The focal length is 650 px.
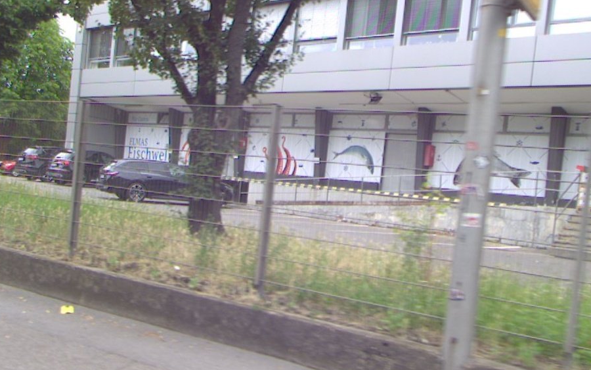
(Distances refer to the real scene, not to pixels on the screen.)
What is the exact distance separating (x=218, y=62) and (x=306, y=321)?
13.2 feet

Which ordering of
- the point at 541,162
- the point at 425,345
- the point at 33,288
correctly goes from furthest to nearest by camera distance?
1. the point at 541,162
2. the point at 33,288
3. the point at 425,345

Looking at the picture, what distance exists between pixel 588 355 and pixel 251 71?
17.6 ft

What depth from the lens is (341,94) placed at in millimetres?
24240

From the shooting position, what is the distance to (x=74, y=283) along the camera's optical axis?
6.46 meters

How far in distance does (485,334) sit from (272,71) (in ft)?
16.4

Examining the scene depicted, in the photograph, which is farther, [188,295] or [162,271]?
[162,271]

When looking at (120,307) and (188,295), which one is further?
(120,307)

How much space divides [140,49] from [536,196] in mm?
12958

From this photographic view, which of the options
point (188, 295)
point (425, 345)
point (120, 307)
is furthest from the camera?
point (120, 307)

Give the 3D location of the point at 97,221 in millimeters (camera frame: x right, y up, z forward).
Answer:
(-2489, -457, 8204)

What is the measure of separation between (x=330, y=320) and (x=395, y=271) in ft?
4.23

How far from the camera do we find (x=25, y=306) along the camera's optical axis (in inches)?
245

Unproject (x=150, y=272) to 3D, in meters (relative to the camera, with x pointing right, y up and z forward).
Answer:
(-1.41, -0.82, 6.28)

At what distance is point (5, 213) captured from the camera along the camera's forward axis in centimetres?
808

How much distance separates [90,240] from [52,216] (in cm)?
64

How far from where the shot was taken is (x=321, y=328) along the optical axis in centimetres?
480

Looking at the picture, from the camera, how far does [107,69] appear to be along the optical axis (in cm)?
3360

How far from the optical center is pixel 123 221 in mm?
8649

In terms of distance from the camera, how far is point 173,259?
6.80 metres

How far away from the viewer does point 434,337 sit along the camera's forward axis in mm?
4654

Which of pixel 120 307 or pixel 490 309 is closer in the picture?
pixel 490 309

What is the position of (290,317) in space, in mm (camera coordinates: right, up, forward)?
(-34, -995, 5016)
